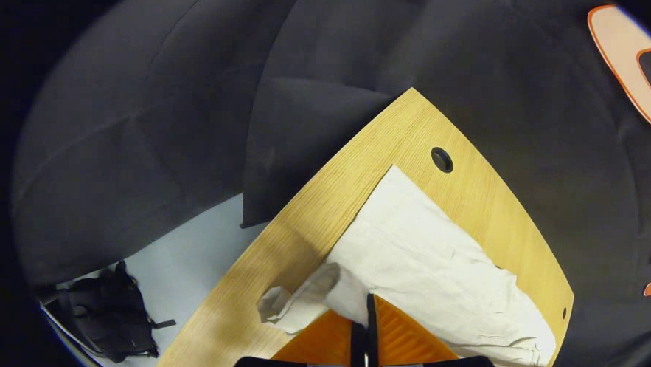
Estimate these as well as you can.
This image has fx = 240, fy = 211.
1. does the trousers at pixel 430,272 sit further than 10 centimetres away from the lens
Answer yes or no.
Yes
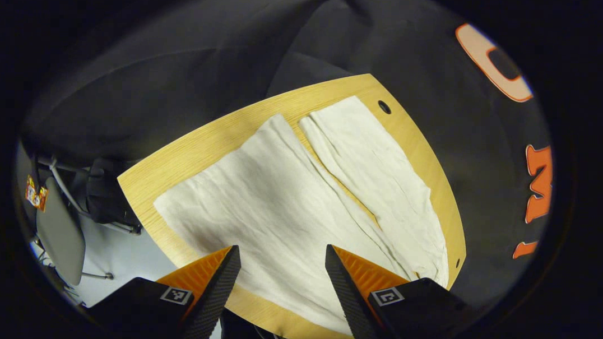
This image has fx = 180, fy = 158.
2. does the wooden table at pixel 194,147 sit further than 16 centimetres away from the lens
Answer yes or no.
Yes
